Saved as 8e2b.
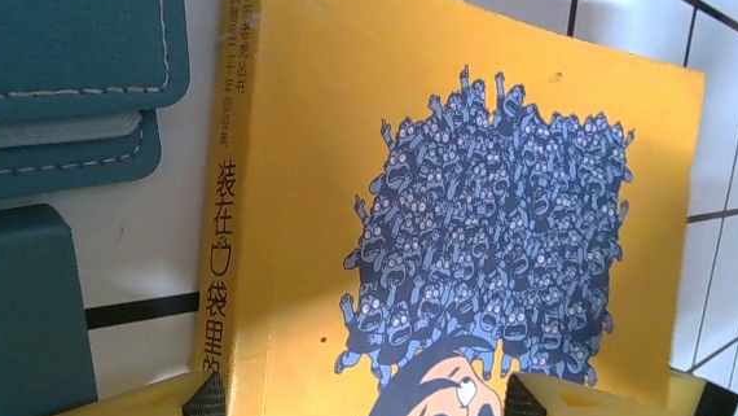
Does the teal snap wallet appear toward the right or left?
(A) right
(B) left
B

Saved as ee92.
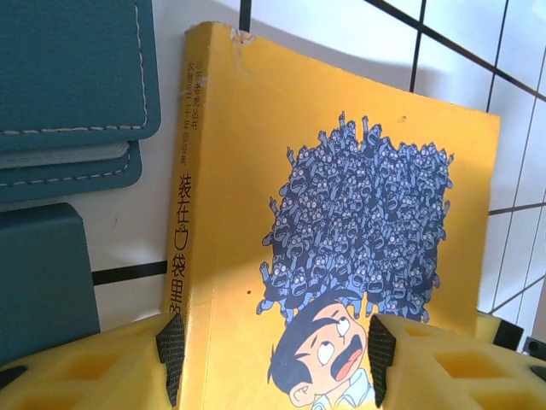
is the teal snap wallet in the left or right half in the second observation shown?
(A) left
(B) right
A

